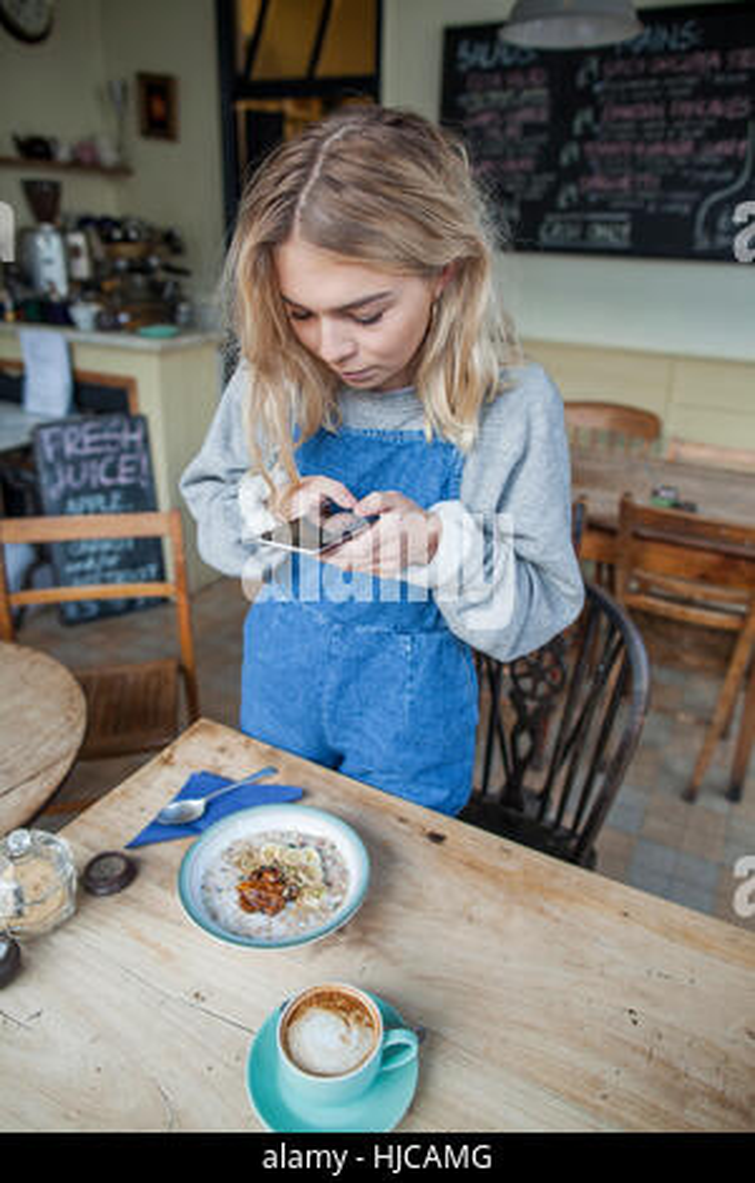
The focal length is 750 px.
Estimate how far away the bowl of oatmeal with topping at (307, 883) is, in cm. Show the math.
Edge pixels: (177, 876), (369, 876)
Physical size across the line of sight: about 22.9 cm
Apparent size = 369 - 177 = 192 px
Distance = focal length * physical size / apparent size = 750 * 22.9 / 192 = 89.5 cm
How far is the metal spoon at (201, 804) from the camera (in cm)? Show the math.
Edge pixels: (157, 815), (275, 774)
Physical size across the line of sight: about 16.6 cm
Apparent size = sqrt((275 - 157)^2 + (815 - 774)^2) = 125 px
Distance = focal length * physical size / apparent size = 750 * 16.6 / 125 = 99.6 cm
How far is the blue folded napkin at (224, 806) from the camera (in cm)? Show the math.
Edge pixels: (127, 844), (299, 787)
Physical size across the line of sight: about 24.9 cm
Apparent size = sqrt((299 - 127)^2 + (844 - 787)^2) = 181 px
Distance = focal length * physical size / apparent size = 750 * 24.9 / 181 = 103.2 cm
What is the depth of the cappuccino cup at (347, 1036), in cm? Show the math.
Edge pixels: (276, 1043), (418, 1043)
Physical size across the line of sight: about 12.6 cm
Apparent size = 418 - 276 = 142 px
Distance = focal length * physical size / apparent size = 750 * 12.6 / 142 = 66.5 cm
